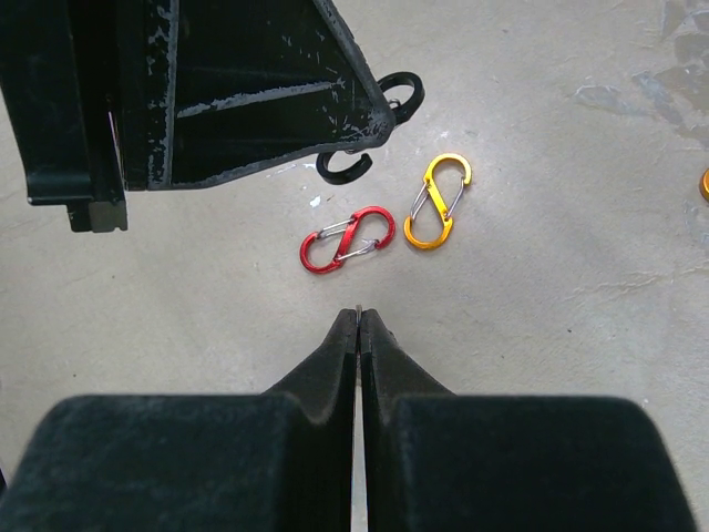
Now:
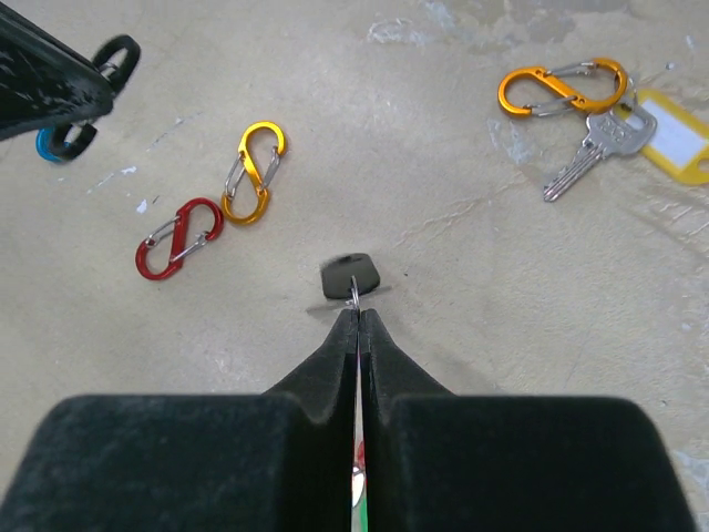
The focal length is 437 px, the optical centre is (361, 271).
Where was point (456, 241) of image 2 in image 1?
[629, 310]
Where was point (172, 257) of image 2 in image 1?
[337, 256]
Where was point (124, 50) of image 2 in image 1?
moved
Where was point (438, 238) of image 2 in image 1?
[610, 303]
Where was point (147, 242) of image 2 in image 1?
[315, 235]
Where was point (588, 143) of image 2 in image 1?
out of view
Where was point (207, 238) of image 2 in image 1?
[376, 247]
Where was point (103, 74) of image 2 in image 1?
moved
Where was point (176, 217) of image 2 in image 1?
[350, 220]
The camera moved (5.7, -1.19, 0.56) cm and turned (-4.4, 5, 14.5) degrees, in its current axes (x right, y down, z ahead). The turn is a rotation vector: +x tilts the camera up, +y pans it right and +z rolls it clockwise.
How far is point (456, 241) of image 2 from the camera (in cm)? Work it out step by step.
Same point in image 1: (629, 310)
Lens distortion: small
Without the rotation = (629, 310) rotated by (4.4, -5, -14.5) degrees = (577, 215)
Shift in x = 577 - 456 = 121 px
Pixels from centre = 577 - 361 = 216 px
Depth = (focal length * move right - pixels from centre * move ahead) / shift = (437 * 5.7 - 216 * 0.56) / 121 = (2490.9 - 120.96) / 121 = 2369.94 / 121 = 19.6 cm
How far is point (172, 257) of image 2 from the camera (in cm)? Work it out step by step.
Same point in image 1: (337, 256)
Lens distortion: small
Without the rotation = (337, 256) rotated by (4.4, -5, -14.5) degrees = (291, 234)
Shift in x = 291 - 172 = 119 px
Pixels from centre = 291 - 361 = -70 px
Depth = (focal length * move right - pixels from centre * move ahead) / shift = (437 * 5.7 - (-70) * 0.56) / 119 = (2490.9 - (-39.2)) / 119 = 2530.1 / 119 = 21.3 cm
